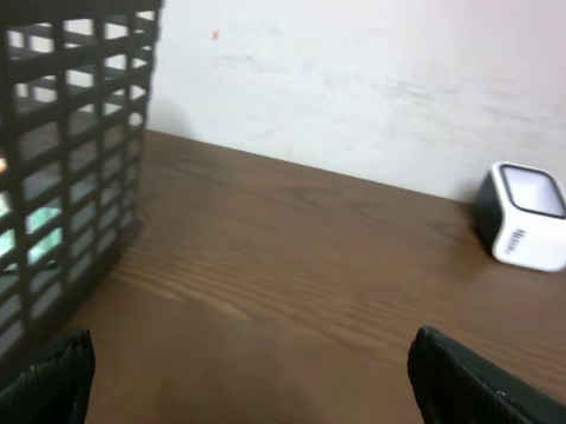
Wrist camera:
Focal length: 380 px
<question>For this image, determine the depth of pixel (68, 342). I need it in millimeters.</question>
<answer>It's 82 mm away.</answer>
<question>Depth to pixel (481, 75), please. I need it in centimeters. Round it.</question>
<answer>54 cm, roughly.</answer>
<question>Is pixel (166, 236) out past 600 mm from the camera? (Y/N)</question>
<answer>N</answer>
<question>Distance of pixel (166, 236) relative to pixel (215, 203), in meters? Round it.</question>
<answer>Somewhere around 0.09 m.</answer>
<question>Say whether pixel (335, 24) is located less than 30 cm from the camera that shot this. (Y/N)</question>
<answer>N</answer>
